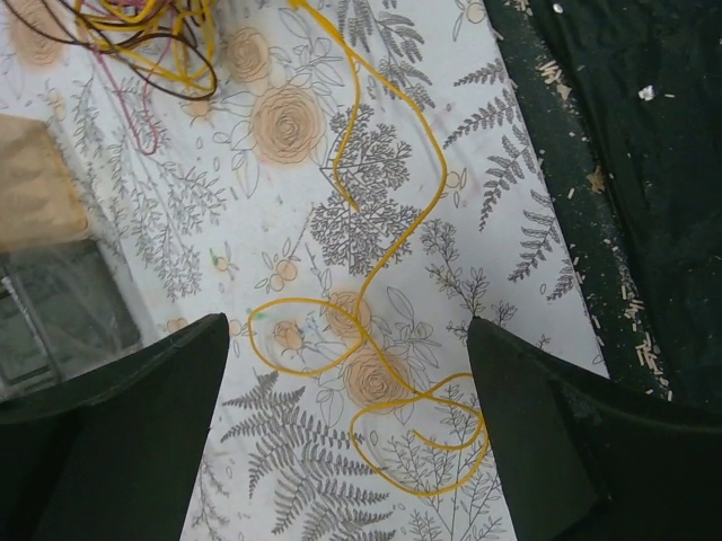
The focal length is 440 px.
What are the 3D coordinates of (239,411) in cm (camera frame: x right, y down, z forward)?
(-7.2, 8.8, 28.1)

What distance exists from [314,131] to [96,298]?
0.17m

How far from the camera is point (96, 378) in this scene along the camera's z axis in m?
0.09

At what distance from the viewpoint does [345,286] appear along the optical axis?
241mm

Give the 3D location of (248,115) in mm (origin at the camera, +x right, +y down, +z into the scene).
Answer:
(-55, -85, 235)

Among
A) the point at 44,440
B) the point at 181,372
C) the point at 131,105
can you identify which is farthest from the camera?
the point at 131,105

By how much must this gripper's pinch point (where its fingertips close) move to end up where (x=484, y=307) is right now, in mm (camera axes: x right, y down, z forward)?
(68, -2, 72)

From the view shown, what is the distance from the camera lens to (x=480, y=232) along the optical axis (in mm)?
214

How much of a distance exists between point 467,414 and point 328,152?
0.16 metres

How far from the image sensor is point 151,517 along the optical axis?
0.309 ft

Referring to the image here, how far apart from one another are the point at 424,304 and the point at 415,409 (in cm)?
6.1

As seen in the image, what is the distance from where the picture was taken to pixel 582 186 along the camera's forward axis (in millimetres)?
201

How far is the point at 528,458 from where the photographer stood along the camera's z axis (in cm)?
9.9

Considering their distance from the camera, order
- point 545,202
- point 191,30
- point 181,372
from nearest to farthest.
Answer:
point 181,372
point 545,202
point 191,30

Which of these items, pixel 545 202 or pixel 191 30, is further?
pixel 191 30

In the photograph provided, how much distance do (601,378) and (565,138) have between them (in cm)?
14.1

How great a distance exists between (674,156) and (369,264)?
144 mm

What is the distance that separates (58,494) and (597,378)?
10.0cm

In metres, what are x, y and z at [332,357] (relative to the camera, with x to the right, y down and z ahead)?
(-0.011, 0.048, 0.253)

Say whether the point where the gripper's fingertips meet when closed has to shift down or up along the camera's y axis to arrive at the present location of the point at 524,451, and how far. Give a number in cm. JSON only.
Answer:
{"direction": "down", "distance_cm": 2.3}

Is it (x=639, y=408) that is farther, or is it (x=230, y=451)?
(x=230, y=451)

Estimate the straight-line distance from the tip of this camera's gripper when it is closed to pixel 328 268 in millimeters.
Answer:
95

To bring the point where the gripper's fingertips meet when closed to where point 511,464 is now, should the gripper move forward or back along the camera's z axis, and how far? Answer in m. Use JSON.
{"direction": "back", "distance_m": 0.040}

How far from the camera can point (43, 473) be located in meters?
0.06

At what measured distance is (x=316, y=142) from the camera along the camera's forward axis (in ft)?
0.75

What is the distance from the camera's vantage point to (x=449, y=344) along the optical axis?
0.23m
